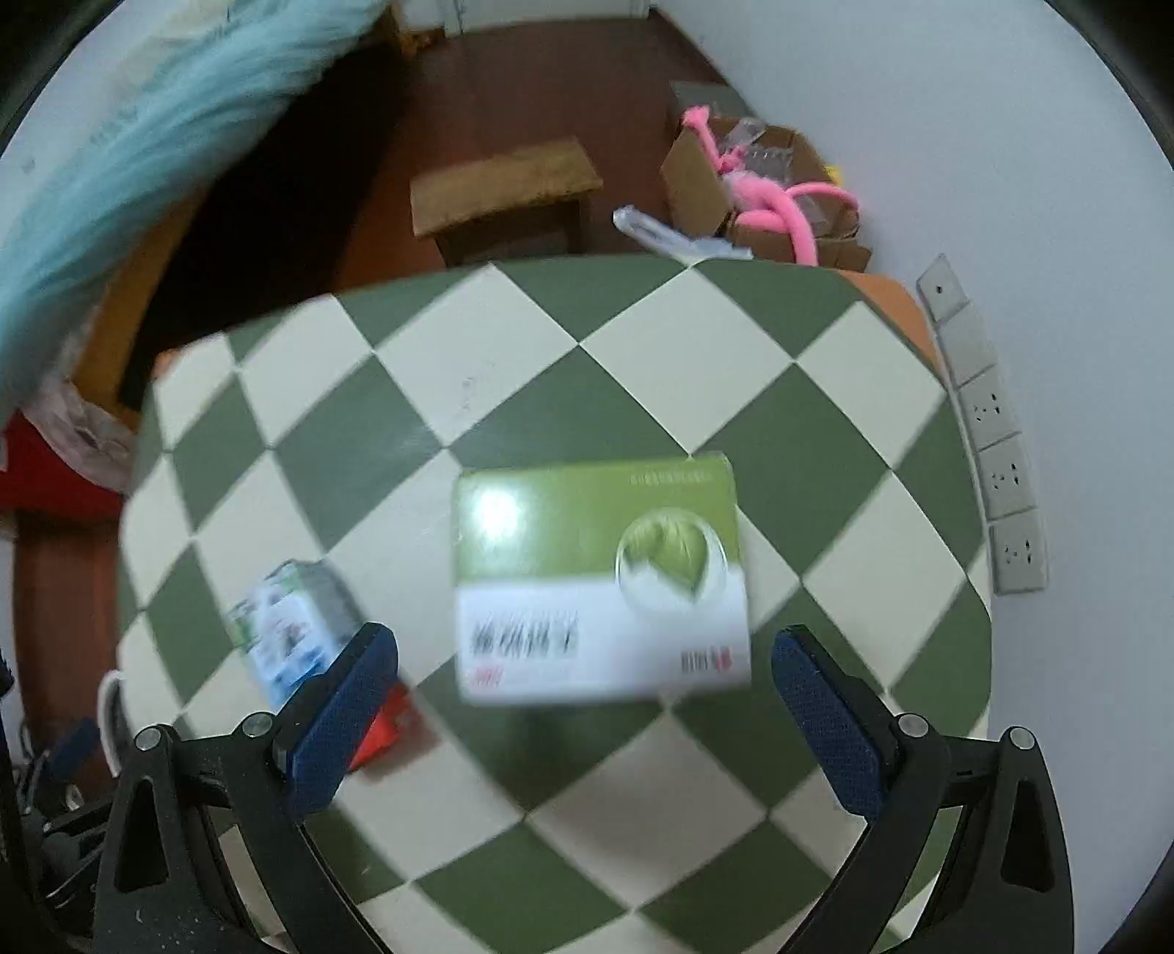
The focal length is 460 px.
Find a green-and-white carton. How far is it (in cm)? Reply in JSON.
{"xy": [601, 581], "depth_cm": 12.6}
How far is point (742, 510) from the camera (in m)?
0.190
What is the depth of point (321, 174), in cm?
86.5
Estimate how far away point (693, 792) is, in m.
0.163
